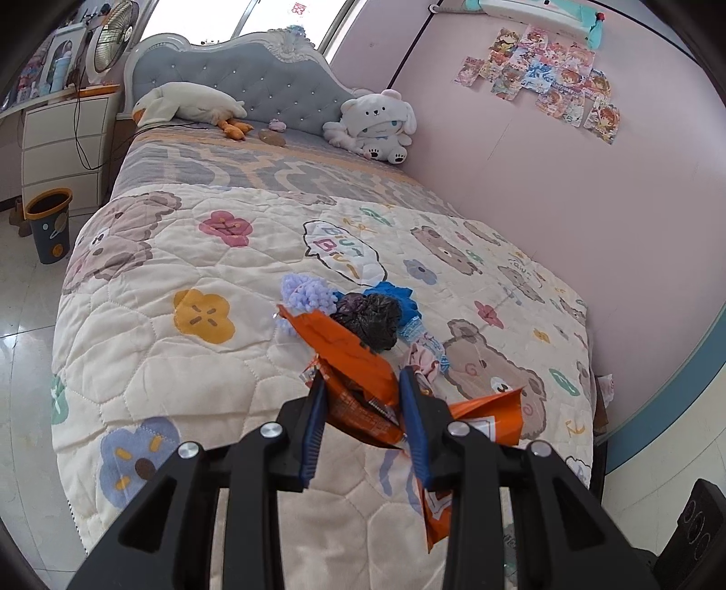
**How far from the camera would you say the surface at column 551, row 242 is?**
approx. 4.4 ft

**Which one's nearer, the surface at column 498, row 159 or the bed seen at column 317, row 253?**
the bed seen at column 317, row 253

**What depth would a depth sensor at the camera report for the surface at column 492, row 140?**
approx. 4.8 ft

